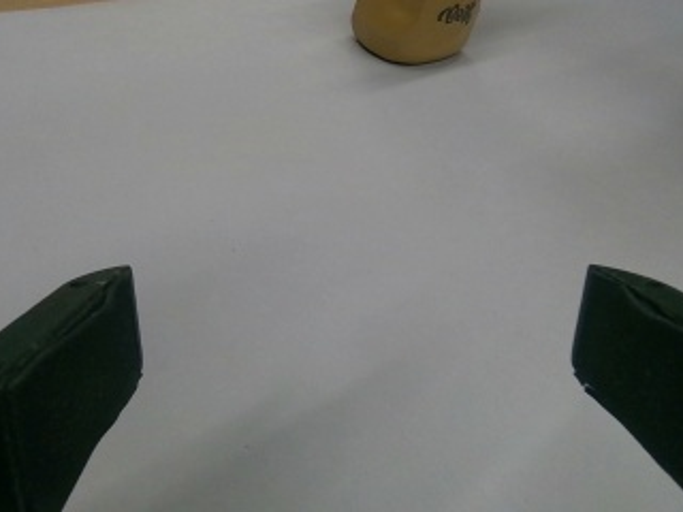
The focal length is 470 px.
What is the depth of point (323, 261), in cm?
17.9
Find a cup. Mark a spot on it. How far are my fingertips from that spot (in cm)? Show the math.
Where the fingertips would meet: pixel (347, 286), depth ≈ 11.4 cm
Cup: pixel (410, 26), depth ≈ 28.8 cm
Ahead = object depth - fingertip depth = 28.8 - 11.4 = 17.4 cm
Right of the fingertips ≈ 5.5 cm
Down from the fingertips ≈ -15.1 cm
Total distance = √(ahead² + right² + down²) = √(17.4² + 5.5² + (-15.1)²) = 23.7 cm
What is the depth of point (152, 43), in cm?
29.6
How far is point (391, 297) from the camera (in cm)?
17.0
